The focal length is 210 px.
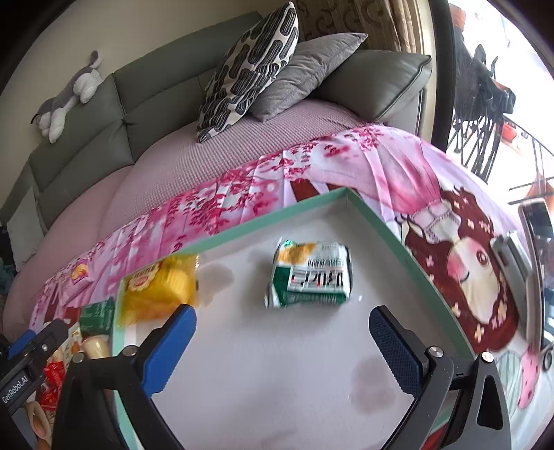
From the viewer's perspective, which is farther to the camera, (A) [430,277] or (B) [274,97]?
(B) [274,97]

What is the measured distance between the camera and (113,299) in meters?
0.214

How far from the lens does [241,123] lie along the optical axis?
1.493 feet

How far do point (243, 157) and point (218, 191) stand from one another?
104mm

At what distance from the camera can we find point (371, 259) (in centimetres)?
18.5

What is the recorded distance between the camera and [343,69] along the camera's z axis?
0.404 meters

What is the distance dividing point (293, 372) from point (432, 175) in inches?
11.93

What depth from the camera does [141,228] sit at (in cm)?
31.2

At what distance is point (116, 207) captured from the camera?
0.405m

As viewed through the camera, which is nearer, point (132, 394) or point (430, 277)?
point (132, 394)

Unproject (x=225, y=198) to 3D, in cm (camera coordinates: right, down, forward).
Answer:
(-8.1, -6.7, 30.0)

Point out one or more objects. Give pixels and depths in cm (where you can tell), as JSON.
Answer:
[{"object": "tray", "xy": [381, 228], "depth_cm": 18.1}, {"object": "phone", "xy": [536, 221]}]

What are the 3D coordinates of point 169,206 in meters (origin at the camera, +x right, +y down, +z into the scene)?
(-0.191, -0.065, 0.328)

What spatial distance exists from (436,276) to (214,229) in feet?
0.840

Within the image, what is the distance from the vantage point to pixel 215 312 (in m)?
0.187

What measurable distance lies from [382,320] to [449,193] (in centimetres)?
23.8

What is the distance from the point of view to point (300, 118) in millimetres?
429

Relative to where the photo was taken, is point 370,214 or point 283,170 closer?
point 370,214
